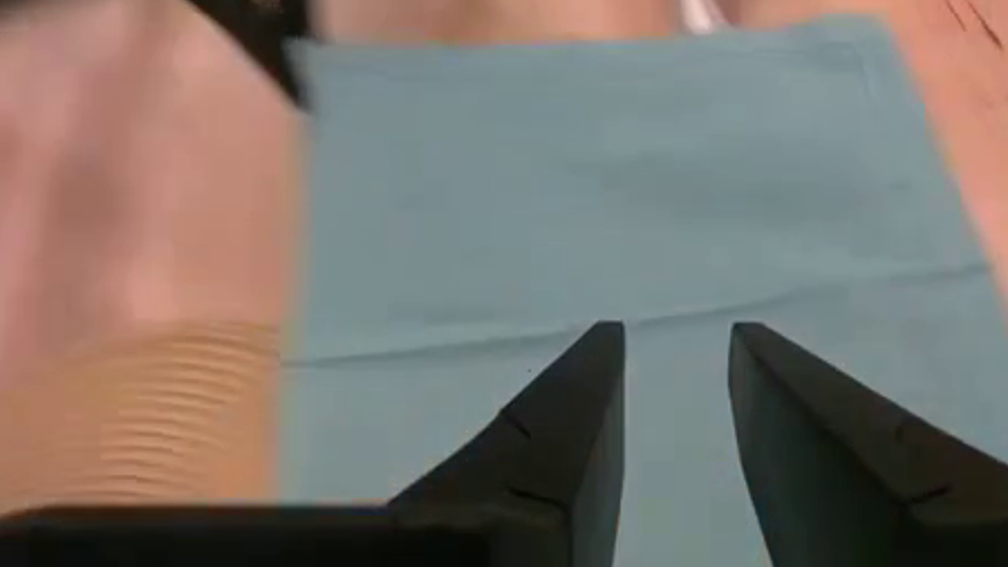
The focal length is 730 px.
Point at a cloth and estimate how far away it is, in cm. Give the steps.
Location: (688, 184)
Edges: (289, 347), (1004, 308)
Span in the image = sqrt((1004 - 289)**2 + (347 - 308)**2) = 716 px
True span ~ 24.0 cm
Depth = focal length * true span / span in the image = 730 * 24.0 / 716 = 24.5 cm
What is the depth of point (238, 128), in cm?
33.8
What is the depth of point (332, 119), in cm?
32.2
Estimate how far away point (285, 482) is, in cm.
23.9
